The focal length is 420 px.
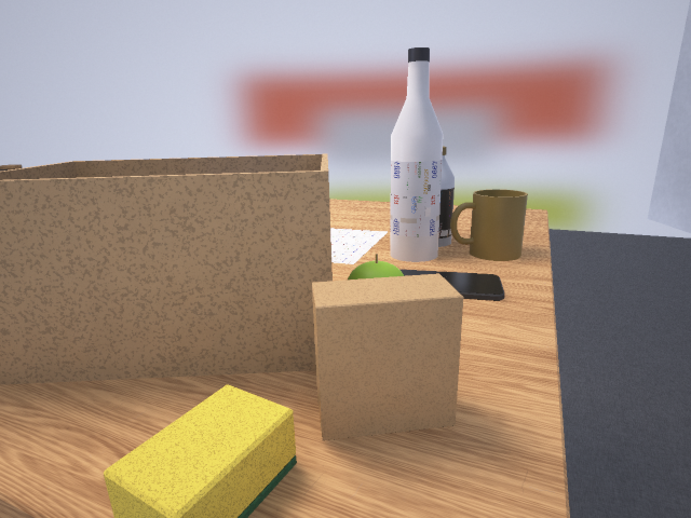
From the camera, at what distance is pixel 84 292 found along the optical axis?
33.6 centimetres

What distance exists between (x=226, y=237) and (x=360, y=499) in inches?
8.00

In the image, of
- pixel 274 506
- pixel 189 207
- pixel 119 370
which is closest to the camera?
pixel 274 506

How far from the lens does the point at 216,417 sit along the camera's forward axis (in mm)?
248

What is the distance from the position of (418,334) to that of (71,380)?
299 mm

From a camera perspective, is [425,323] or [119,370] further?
[119,370]

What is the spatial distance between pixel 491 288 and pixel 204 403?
370mm

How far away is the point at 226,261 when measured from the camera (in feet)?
1.094

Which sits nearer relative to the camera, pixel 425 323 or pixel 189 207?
pixel 425 323

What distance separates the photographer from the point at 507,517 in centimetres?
22.6

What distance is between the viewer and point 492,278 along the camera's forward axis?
0.545 metres

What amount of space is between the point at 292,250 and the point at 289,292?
36mm

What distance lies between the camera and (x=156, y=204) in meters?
0.318

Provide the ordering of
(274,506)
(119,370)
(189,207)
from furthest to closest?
(119,370), (189,207), (274,506)

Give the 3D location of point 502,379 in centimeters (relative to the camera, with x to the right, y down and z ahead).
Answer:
(12.9, 9.9, 34.7)

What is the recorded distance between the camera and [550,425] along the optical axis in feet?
0.962

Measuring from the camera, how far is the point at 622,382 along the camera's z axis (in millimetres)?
1847

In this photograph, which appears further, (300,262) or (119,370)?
(119,370)

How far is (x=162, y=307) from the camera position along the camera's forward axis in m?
0.343

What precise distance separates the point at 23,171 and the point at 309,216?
11.76 inches

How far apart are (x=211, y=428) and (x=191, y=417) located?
0.018 meters

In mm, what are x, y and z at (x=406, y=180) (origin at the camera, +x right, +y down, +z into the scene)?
(89, -114, 613)

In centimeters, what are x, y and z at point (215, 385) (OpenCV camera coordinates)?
(-10.7, 10.5, 34.9)
